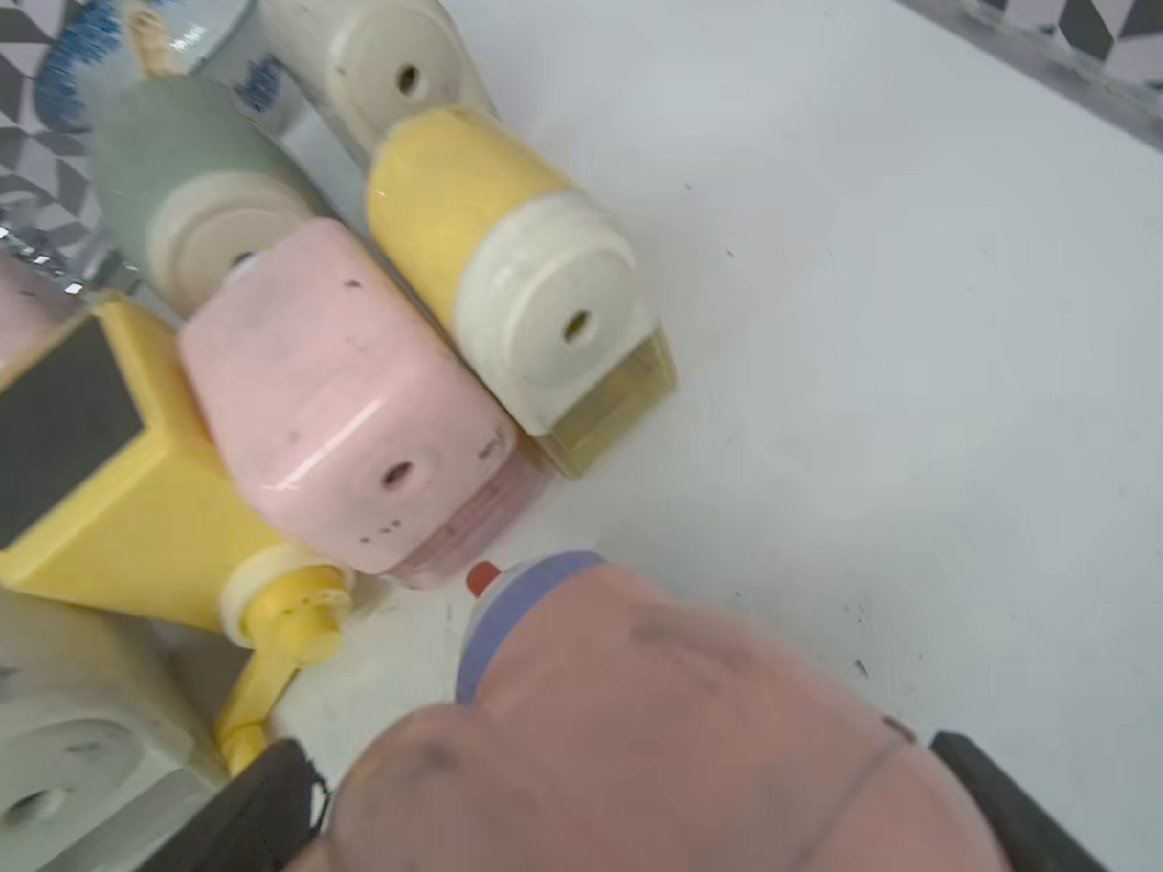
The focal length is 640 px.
**Question:** Before I do anything, I need to know how wide the pale pink sharpener at [332, 424] is. I need it in cm. Number only.
**Answer:** 5.2

**Question:** Give the true size of the pale pink sharpener at [332, 424] along its longest axis. I need it in cm. Number only.
**Answer:** 9.7

**Question:** Give me the depth of the pale pink sharpener at [332, 424]. I need it in cm. Number only.
**Answer:** 13.5

